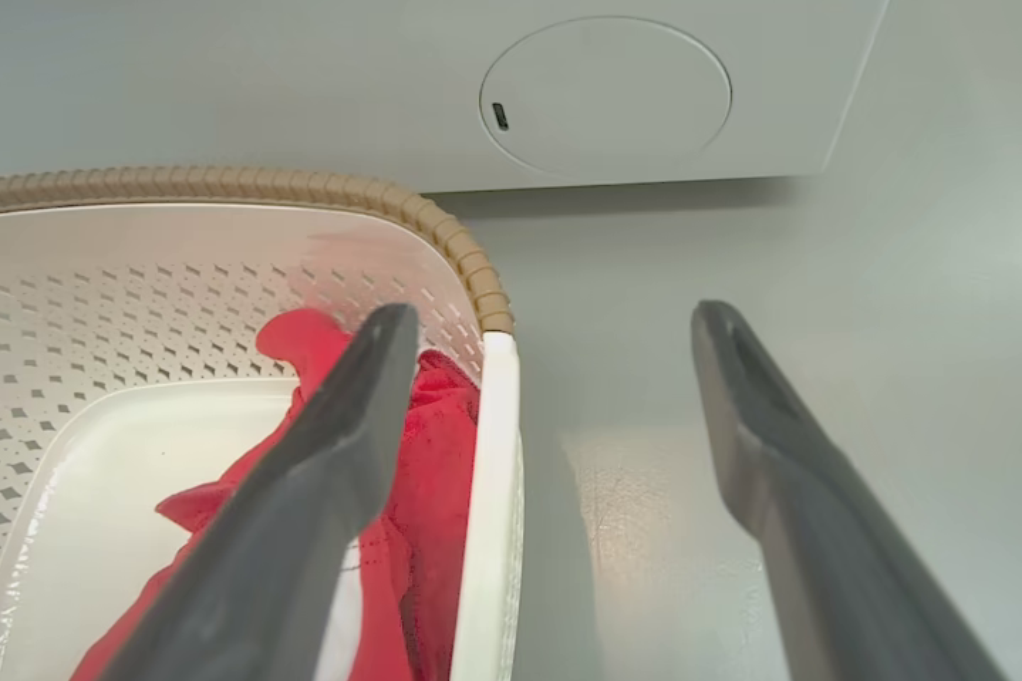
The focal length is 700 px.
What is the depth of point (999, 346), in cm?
33.6
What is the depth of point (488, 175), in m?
0.371
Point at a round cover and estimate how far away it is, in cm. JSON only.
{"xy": [607, 97], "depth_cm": 32.2}
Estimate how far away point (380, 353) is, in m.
0.102
